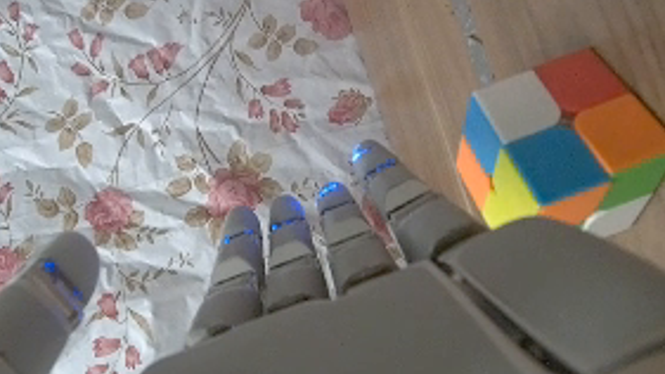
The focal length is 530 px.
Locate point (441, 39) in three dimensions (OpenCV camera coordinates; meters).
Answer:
(0.066, -0.086, 0.343)

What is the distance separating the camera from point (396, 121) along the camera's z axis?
49.5cm

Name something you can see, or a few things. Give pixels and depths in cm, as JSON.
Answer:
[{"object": "small multicoloured puzzle cube", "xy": [564, 140], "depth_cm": 19.0}]

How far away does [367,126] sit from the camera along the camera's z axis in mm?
543

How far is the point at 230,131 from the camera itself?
0.520 m

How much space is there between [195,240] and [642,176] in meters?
0.395

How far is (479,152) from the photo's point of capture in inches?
8.44

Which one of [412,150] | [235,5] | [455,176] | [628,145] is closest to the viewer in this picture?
[628,145]

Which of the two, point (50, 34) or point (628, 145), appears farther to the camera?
point (50, 34)

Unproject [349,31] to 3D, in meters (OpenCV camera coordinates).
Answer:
(0.014, -0.148, 0.551)

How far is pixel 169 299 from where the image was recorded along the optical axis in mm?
493

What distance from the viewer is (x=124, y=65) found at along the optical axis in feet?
1.693

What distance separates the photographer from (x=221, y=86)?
1.716 feet

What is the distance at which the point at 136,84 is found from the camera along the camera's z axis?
0.515 metres

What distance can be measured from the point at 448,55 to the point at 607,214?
161 millimetres

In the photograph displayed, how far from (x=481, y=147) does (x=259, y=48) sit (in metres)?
0.369

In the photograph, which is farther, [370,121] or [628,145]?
[370,121]

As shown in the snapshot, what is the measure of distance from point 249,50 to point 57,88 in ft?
0.655
